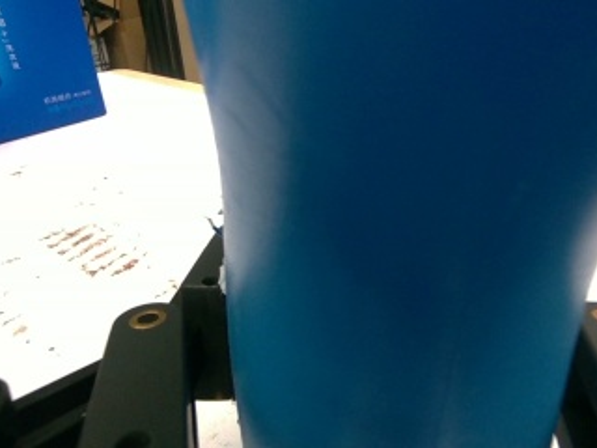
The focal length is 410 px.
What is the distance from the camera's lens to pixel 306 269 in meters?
0.052

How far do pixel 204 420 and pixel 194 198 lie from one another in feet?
0.572

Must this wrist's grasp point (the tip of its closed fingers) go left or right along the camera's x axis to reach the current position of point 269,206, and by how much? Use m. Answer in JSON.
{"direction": "left", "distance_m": 0.018}

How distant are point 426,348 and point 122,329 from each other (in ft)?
0.176

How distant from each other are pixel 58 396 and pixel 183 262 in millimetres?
161

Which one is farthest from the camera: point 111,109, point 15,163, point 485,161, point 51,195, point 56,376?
point 111,109

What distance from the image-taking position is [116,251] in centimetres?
23.9

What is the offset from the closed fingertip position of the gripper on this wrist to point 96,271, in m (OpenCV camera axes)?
(-0.123, 0.019, 0.111)

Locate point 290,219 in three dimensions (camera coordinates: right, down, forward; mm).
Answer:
(-1, -1, 50)

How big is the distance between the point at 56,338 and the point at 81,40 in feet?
1.140

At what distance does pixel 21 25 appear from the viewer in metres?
0.372

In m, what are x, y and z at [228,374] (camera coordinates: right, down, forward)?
(-0.014, 0.031, 0.083)

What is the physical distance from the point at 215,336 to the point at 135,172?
0.914 ft

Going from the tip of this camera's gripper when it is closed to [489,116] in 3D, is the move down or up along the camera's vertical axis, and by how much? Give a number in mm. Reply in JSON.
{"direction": "up", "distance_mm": 17}

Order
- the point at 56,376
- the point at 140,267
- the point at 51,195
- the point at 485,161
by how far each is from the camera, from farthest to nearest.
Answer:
the point at 51,195
the point at 140,267
the point at 56,376
the point at 485,161

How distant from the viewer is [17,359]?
17.5 centimetres

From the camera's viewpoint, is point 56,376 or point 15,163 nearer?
point 56,376

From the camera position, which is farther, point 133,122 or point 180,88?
point 180,88

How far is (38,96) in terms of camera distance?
1.311 ft

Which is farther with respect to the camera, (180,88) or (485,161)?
(180,88)

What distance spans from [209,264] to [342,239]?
0.194ft

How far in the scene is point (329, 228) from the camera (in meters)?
0.048

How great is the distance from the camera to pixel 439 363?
0.174ft

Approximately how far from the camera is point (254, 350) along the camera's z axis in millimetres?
66

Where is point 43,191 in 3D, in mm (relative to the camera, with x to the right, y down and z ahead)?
(-187, -24, 305)

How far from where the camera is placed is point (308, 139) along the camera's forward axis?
1.70 inches

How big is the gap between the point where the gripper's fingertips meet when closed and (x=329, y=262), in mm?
63
